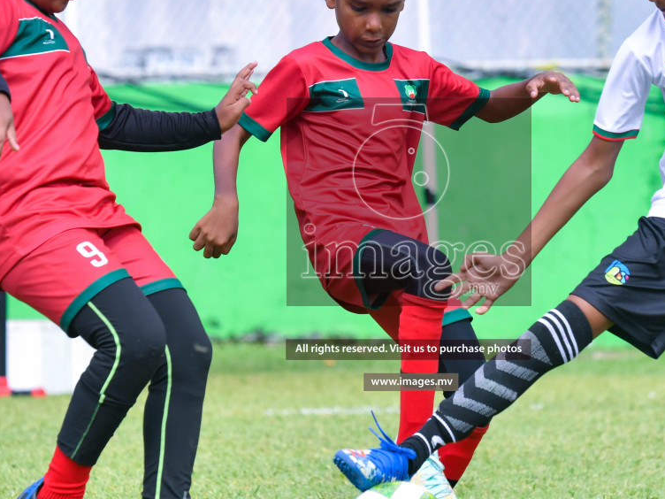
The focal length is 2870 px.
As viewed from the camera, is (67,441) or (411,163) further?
(411,163)

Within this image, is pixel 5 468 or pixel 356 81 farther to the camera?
pixel 5 468

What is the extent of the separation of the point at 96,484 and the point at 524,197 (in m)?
8.84

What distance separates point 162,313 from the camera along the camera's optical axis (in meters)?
6.83

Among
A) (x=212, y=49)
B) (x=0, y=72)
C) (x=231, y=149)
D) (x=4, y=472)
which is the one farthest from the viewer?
(x=212, y=49)

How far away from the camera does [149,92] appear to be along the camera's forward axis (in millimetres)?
18818

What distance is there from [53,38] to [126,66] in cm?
1688

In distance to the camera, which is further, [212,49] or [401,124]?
[212,49]

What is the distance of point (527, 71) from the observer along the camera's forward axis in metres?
18.4

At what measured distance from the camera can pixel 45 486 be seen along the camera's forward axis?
669 centimetres

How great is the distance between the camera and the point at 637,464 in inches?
404

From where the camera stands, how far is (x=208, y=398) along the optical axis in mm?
14406

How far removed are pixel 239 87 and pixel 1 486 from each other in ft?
8.85

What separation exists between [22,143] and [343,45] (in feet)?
6.83

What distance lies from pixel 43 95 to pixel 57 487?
3.00ft

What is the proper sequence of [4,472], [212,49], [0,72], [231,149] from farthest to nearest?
[212,49], [4,472], [231,149], [0,72]

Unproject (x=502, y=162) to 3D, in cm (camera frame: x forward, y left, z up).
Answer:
(1865, -111, 57)

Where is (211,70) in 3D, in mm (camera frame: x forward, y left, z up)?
(19839, 834, 1237)

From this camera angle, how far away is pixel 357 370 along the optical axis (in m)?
17.6

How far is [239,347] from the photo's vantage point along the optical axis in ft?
62.0

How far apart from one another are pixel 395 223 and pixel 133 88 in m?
10.5

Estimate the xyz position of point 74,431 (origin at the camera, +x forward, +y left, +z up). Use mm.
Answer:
(6609, 592, -418)

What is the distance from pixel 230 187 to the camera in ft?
25.3
